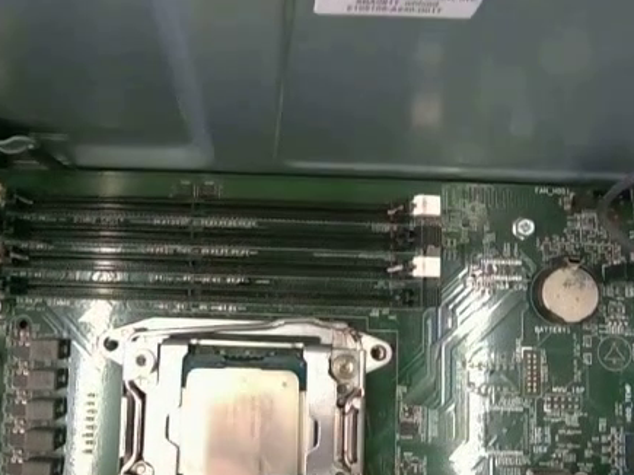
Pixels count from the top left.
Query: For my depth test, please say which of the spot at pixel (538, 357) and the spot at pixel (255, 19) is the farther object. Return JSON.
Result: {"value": "spot at pixel (538, 357)"}
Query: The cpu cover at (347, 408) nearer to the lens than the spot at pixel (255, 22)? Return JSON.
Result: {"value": false}
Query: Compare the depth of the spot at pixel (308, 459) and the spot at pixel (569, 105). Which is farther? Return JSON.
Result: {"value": "spot at pixel (308, 459)"}
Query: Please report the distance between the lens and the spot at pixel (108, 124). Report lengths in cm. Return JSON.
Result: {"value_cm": 17.7}
